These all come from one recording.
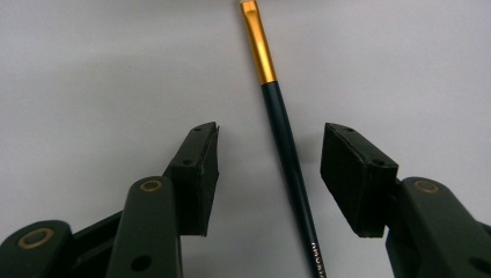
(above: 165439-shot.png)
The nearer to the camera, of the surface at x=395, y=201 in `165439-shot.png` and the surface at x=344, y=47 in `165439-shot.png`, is the surface at x=395, y=201 in `165439-shot.png`.
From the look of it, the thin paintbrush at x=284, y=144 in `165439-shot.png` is 11 cm from the camera.
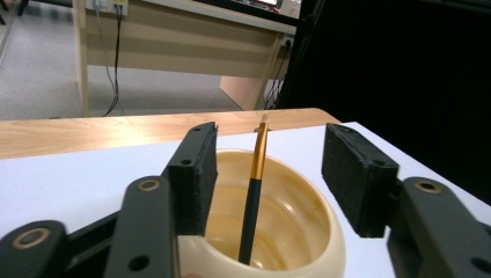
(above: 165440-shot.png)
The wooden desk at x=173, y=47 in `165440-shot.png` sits 140 cm from the camera.
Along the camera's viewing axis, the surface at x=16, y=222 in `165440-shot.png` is 18 cm out.
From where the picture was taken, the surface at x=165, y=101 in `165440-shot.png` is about 179 cm away.
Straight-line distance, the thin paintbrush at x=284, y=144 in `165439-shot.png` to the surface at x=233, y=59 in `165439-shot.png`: 4 cm.
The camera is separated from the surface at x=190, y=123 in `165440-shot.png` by 39 cm.
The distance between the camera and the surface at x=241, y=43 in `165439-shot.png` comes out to 11 cm.
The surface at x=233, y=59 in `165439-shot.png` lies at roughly 11 cm from the camera.
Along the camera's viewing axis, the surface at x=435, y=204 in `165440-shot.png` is 6 cm out.
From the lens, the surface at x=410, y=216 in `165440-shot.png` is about 6 cm away.
